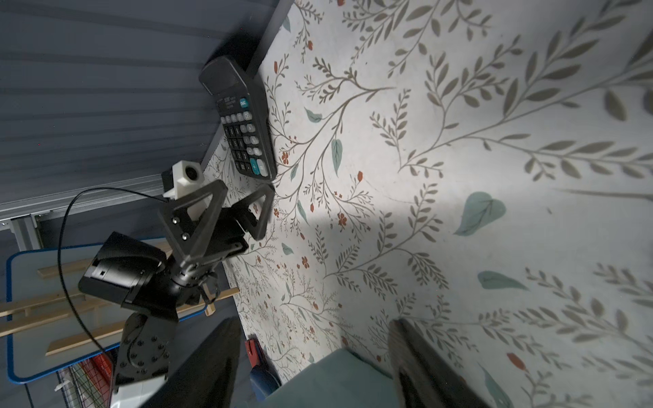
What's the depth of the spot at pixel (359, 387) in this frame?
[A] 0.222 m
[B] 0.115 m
A
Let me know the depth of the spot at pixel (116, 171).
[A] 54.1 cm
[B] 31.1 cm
A
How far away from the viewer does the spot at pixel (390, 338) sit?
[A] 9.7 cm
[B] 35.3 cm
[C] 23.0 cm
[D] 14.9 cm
A
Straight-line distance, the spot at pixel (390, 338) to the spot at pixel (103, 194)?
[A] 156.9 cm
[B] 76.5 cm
B
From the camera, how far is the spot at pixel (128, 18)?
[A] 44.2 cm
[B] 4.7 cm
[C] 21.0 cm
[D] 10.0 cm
C
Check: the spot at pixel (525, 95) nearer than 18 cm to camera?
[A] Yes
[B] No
A
